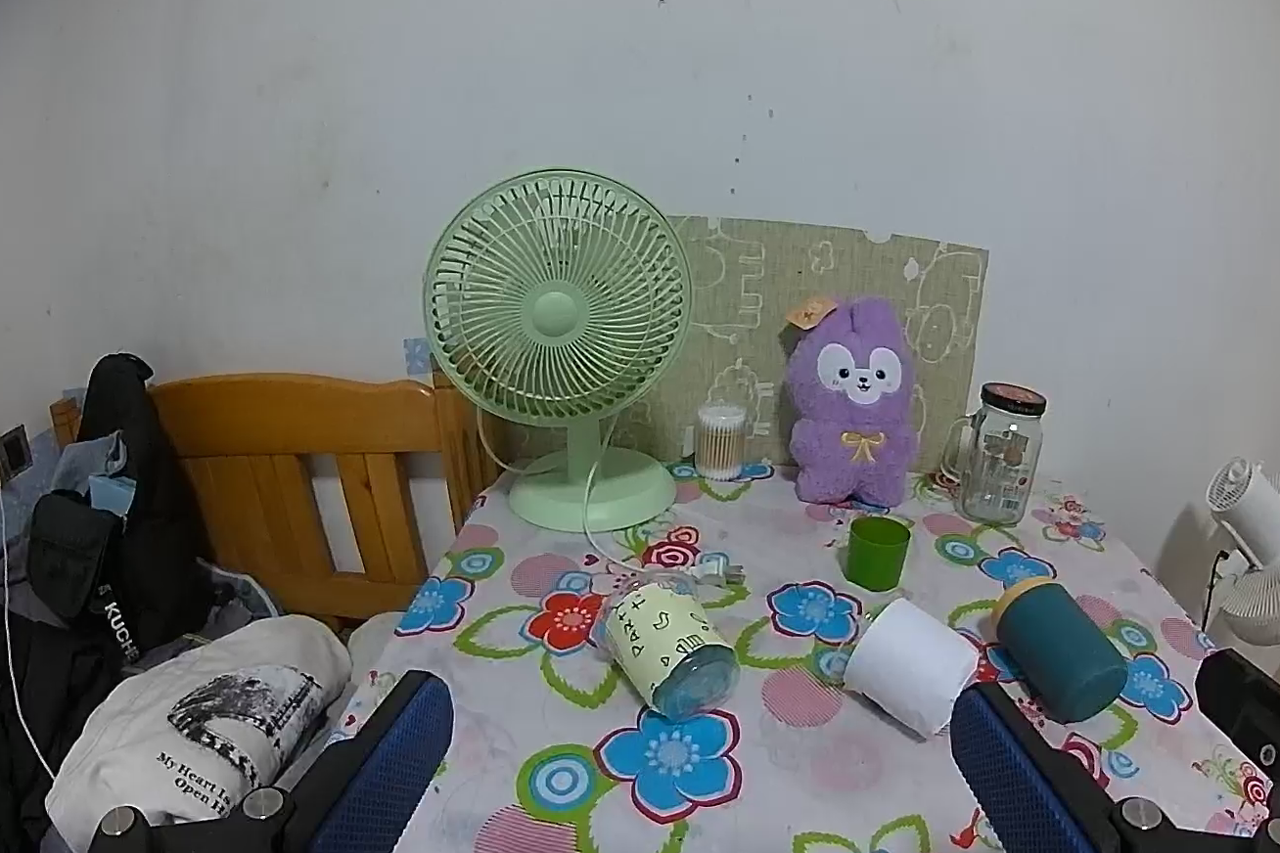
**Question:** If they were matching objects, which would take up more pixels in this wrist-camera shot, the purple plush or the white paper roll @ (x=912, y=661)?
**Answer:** the white paper roll

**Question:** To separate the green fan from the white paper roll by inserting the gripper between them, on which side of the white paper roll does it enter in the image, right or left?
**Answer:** left

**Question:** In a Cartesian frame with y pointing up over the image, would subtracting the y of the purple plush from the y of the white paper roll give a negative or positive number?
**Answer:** negative

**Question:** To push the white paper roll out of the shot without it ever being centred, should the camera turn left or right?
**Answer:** left

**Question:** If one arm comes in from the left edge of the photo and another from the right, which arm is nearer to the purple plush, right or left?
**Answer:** right

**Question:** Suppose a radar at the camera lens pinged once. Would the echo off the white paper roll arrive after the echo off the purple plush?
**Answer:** no

